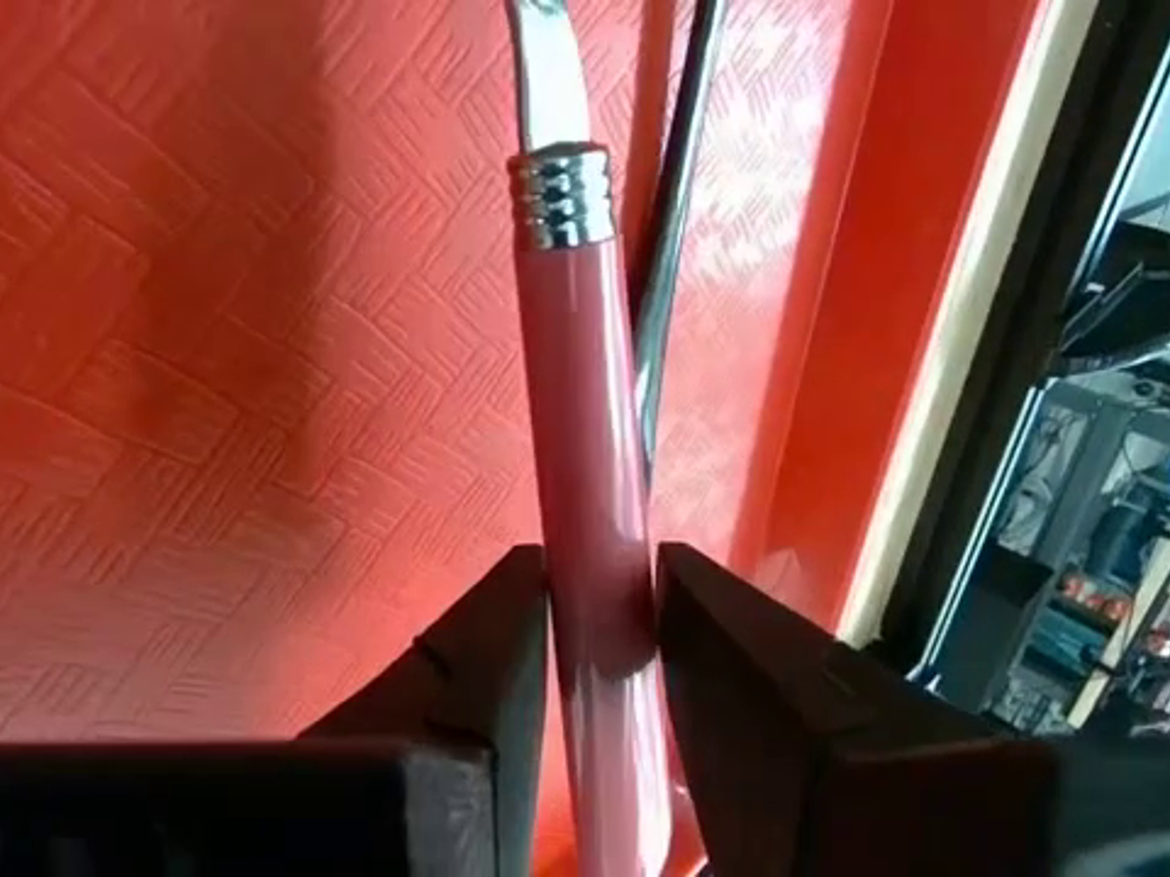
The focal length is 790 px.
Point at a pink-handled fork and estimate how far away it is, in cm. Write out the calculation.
Pixel: (569, 366)
Endpoints: (535, 443), (639, 432)
Span in the image = √((639 − 535)² + (443 − 432)²) = 105 px
Physical span ≈ 1.2 cm
Distance from the camera = focal length × physical span / span in the image = 790 × 1.2 / 105 = 9.0 cm
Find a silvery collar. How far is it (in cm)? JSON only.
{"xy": [559, 198], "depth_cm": 8.1}
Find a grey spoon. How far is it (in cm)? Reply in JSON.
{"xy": [678, 147], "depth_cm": 11.5}
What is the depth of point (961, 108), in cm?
13.7
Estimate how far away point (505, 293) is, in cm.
11.3
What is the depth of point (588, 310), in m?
0.085
